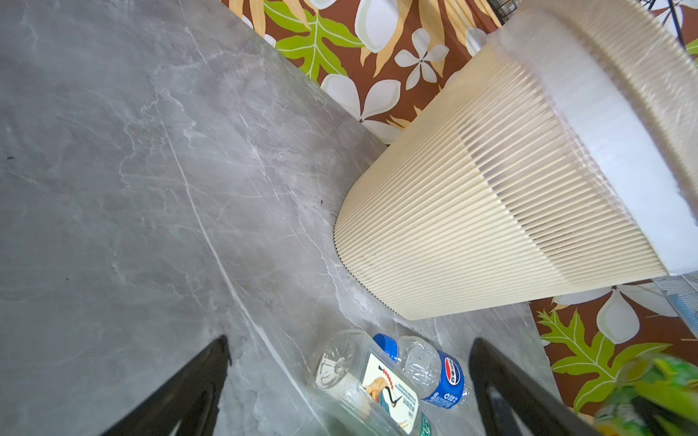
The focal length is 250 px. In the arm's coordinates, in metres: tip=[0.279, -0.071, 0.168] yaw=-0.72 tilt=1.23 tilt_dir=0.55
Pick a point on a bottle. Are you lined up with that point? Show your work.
Bottle: pixel (432, 370)
Going straight down, the gripper lands at: (217, 390)
Offset right in the picture ≈ 0.201 m
Offset up in the picture ≈ 0.021 m
Picture right, in the arm's axes = (cos(yaw), sin(yaw)) = (cos(-0.72), sin(-0.72)) = (0.752, -0.659)
Picture up, in the arm's axes = (-sin(yaw), cos(yaw)) = (0.659, 0.752)
Move = offset right × picture right + offset up × picture up = 0.201 × (0.752, -0.659) + 0.021 × (0.659, 0.752) = (0.165, -0.117) m
Target = tip + move = (0.279, -0.071) + (0.165, -0.117) = (0.444, -0.188) m
Length of the move = √(0.165² + (-0.117)²) = 0.202 m
Lined up (within 0.02 m)? 0.202 ≥ 0.02, so no
